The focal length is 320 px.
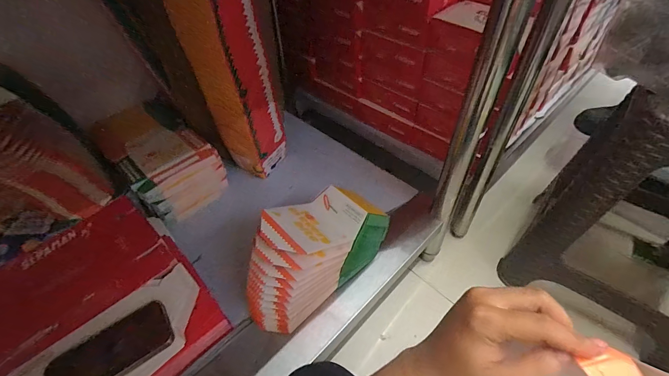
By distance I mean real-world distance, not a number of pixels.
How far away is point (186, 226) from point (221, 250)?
0.296 ft

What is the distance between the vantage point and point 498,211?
877mm

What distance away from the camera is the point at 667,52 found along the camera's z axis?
1.409 ft

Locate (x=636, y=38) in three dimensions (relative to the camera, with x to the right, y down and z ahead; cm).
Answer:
(43.5, -21.4, 46.1)

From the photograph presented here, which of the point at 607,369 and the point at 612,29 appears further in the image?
the point at 612,29

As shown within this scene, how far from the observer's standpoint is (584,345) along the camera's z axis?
219 millimetres

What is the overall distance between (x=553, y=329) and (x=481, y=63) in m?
0.338

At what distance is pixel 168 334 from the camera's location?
1.478 ft

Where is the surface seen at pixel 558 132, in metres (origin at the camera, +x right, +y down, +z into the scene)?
(0.726, -0.180, 1.042)

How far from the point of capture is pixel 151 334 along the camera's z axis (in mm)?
443

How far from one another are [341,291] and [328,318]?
5.2 centimetres

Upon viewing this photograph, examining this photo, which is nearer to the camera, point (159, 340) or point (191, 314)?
point (159, 340)

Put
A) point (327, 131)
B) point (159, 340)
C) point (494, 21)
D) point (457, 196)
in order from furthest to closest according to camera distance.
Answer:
point (327, 131) → point (457, 196) → point (159, 340) → point (494, 21)

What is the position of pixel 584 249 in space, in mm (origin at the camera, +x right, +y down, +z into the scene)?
(608, 151, 781)

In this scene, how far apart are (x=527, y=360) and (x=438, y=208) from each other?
0.423 m

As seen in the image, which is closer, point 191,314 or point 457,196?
point 191,314

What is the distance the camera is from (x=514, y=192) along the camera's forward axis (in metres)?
0.908

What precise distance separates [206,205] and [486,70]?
58.2cm

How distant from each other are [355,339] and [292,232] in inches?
14.05

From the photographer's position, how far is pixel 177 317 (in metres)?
0.507

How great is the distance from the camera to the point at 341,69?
83.7cm

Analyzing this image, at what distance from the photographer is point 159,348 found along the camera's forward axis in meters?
0.447

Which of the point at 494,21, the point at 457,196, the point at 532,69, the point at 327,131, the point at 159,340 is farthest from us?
the point at 327,131
